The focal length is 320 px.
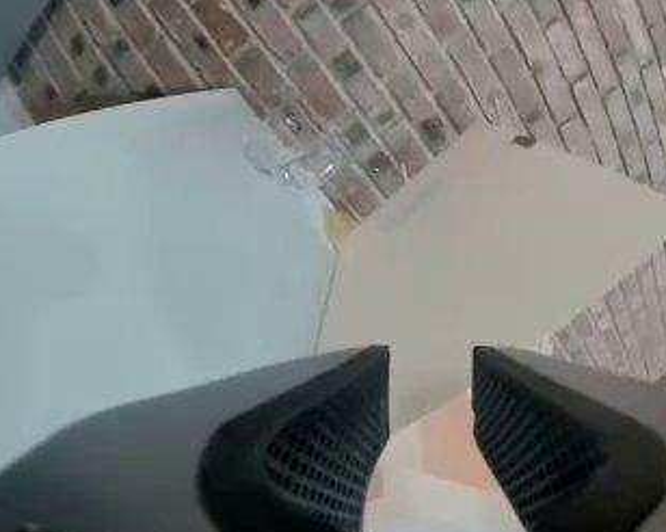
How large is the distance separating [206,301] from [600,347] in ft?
3.732

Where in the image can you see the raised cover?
(496,243)

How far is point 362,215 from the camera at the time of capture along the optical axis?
2.012ft

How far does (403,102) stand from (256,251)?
0.351m

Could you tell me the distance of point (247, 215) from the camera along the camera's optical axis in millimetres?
363

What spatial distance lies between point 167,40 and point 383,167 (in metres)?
0.434

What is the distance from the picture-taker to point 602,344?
2.757 feet

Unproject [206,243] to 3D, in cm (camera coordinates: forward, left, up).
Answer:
(28.9, 10.9, 1.7)

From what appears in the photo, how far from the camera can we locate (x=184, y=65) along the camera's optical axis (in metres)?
0.485

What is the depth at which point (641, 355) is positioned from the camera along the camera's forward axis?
0.898 meters

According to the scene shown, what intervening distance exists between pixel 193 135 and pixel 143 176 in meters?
0.112

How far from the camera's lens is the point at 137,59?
18.97 inches

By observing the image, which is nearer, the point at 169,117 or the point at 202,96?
the point at 169,117

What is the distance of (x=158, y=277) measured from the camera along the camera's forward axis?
9.04 inches

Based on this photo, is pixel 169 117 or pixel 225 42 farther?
pixel 225 42

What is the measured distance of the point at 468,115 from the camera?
19.28 inches

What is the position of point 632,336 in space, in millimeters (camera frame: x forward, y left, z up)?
(828, -979, -302)

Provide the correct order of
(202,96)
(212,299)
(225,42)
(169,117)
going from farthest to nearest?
(225,42)
(202,96)
(169,117)
(212,299)
